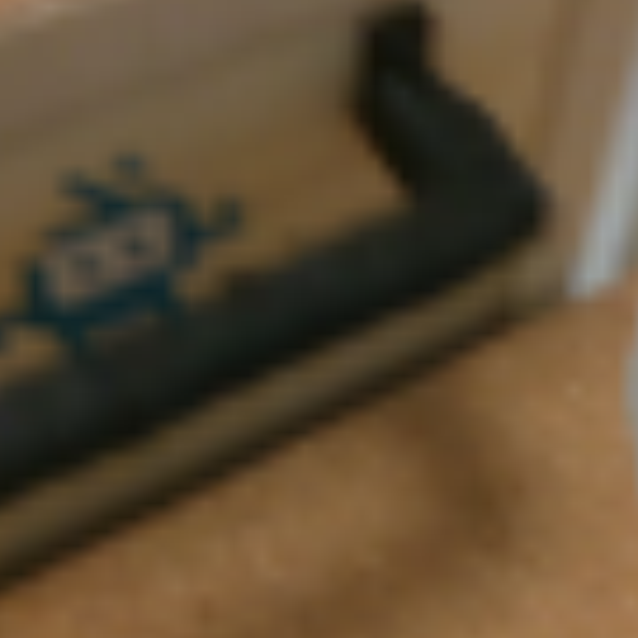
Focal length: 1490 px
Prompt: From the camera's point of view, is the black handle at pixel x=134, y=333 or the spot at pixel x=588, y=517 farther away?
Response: The spot at pixel x=588, y=517.

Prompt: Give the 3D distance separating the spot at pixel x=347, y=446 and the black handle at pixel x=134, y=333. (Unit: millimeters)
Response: 184 mm.

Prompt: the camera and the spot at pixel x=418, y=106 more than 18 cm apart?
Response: Yes.

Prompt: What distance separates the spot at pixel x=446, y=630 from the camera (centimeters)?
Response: 48.9 cm.

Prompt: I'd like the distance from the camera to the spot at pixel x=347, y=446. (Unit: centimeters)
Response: 53.3 cm.

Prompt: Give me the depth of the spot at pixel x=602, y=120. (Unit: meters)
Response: 0.501 m.

